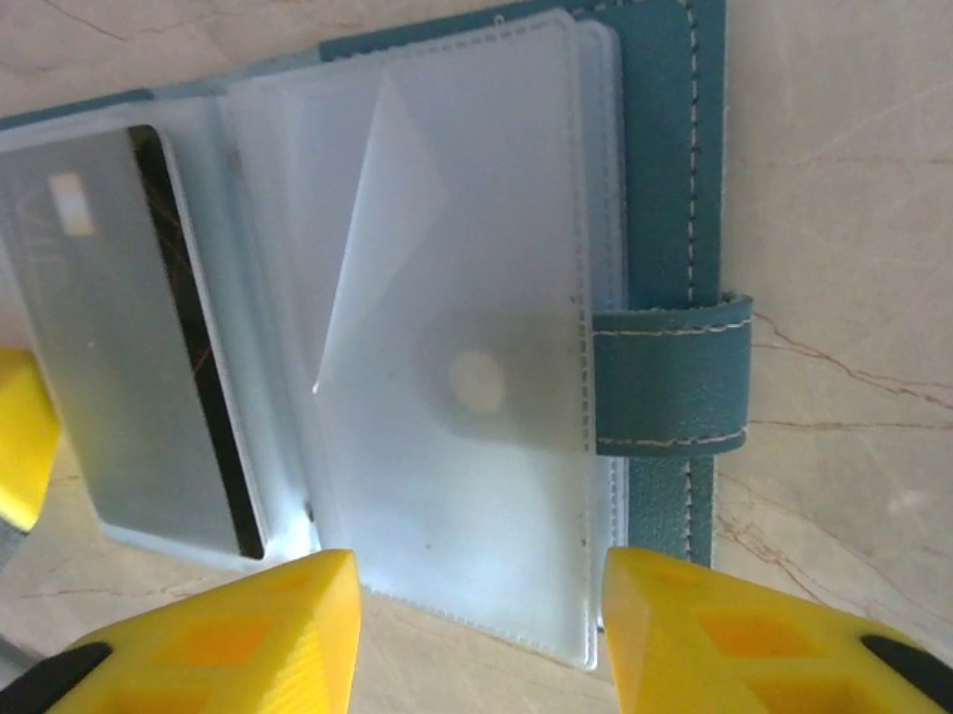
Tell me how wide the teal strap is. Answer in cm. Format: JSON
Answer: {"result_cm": 2.2}
